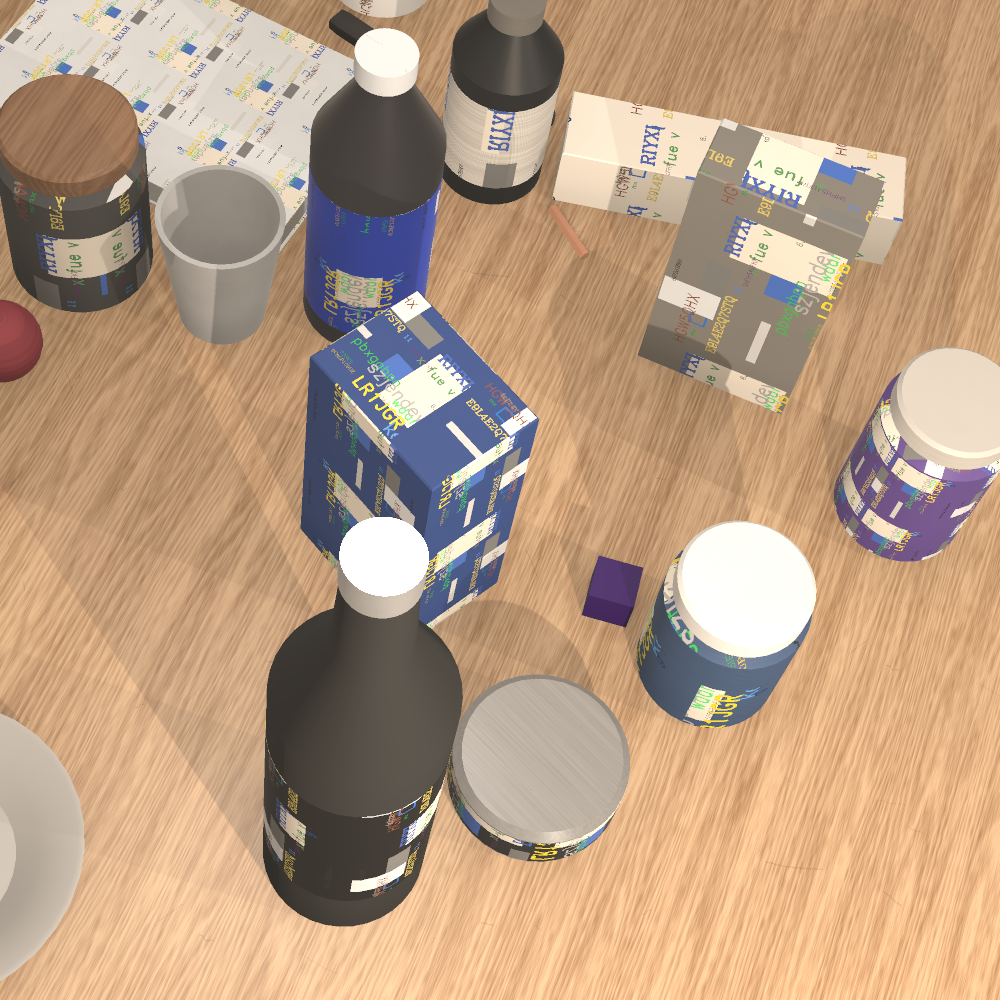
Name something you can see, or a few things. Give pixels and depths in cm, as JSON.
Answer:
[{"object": "box", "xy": [416, 448], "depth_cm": 81.7}, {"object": "jar", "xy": [923, 456], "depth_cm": 92.2}]

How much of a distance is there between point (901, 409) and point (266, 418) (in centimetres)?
33.0

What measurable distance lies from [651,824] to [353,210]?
1.091 ft

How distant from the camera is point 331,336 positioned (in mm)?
1028

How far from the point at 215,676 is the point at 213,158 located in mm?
307

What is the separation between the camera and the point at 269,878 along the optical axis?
88.1 centimetres

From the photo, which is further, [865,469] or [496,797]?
[865,469]

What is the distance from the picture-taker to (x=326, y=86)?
1094 millimetres

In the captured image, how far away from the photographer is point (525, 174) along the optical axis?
1.077 meters

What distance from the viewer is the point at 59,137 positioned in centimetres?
93.5

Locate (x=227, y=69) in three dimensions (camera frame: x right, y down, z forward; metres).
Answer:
(-0.157, -0.248, 1.091)

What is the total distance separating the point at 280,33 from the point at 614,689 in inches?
17.39

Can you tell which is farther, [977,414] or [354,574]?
[977,414]

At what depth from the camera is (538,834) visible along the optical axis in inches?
34.41

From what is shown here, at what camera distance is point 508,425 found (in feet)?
2.716

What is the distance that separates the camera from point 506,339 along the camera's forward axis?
1.047 meters

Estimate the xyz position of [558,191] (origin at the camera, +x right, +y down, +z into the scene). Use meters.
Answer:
(0.034, -0.178, 1.090)

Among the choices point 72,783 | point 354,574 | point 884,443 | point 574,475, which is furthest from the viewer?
point 574,475
